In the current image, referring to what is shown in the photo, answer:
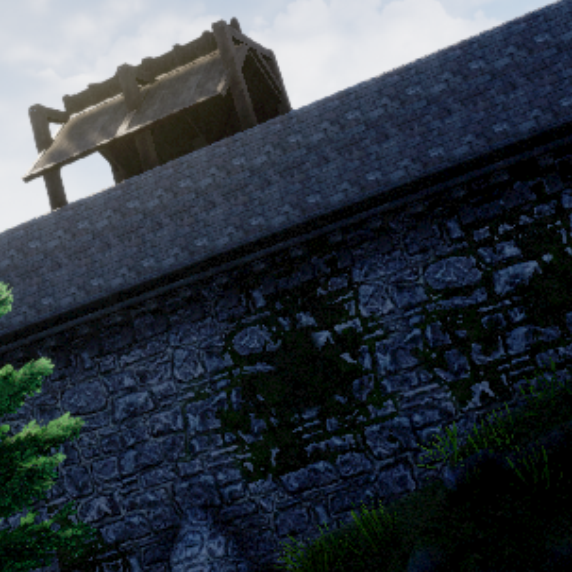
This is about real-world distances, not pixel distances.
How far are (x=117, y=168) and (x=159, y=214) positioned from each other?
5710 mm

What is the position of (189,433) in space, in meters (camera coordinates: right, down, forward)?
(-2.13, 3.33, 16.26)

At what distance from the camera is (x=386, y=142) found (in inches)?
512

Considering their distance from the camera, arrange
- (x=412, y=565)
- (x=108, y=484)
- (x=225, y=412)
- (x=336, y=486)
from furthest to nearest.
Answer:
(x=108, y=484) > (x=225, y=412) > (x=336, y=486) > (x=412, y=565)

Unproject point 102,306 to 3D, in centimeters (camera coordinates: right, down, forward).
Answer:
(-437, 33, 1654)

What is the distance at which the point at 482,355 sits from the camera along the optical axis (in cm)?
1310

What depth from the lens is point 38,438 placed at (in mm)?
9965

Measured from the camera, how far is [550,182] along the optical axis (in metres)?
11.9

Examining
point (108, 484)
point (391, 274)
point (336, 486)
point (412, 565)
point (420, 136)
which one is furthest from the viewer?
point (108, 484)

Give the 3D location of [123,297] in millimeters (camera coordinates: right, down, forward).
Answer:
(-3831, 113, 16228)

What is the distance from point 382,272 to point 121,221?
6664mm

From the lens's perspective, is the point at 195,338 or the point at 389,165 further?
the point at 195,338

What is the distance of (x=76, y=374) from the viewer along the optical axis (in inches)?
689

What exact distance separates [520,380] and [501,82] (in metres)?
6.39

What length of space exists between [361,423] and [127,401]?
607 centimetres

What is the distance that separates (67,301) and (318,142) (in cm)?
761

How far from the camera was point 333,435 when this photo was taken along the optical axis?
14712 millimetres

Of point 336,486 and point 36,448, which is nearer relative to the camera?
point 36,448

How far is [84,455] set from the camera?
691 inches

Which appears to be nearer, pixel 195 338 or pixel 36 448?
pixel 36 448

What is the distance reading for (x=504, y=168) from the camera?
39.7 ft

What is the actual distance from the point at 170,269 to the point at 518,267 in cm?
816

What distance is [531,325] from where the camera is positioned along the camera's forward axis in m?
12.6
